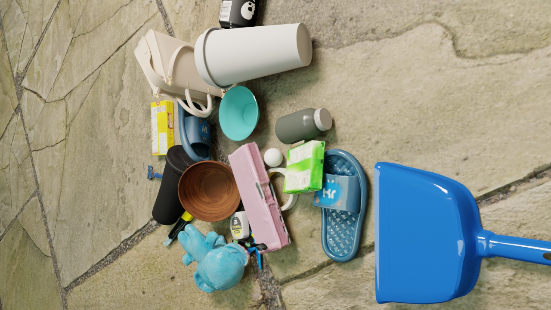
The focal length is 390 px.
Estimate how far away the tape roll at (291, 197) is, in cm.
84.7
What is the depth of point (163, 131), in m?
1.10
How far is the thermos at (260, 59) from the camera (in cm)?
80.8
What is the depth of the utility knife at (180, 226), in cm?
107.5
